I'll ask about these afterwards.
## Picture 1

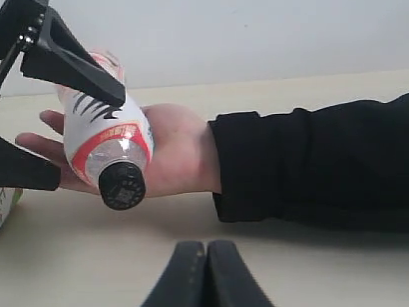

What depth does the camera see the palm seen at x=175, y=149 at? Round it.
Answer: 37 cm.
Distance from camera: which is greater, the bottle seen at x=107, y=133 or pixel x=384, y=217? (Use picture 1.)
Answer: Pixel x=384, y=217.
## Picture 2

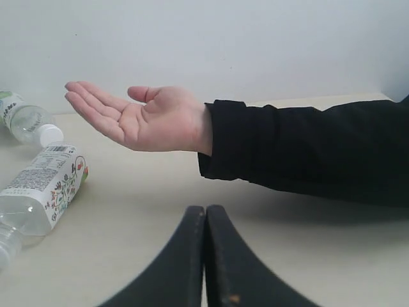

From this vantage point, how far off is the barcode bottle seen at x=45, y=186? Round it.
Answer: 37 cm.
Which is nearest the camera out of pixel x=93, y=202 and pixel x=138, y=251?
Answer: Pixel x=138, y=251.
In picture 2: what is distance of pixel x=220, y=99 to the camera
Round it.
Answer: 70 cm.
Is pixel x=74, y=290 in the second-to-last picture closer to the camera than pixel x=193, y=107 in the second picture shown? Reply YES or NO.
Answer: NO.
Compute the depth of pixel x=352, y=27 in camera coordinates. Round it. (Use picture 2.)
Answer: 63 cm.
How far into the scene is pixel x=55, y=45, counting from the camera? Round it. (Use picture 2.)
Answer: 62 cm.
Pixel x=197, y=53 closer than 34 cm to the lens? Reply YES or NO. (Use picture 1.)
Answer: NO.
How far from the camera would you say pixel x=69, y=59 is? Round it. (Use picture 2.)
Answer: 64 cm.
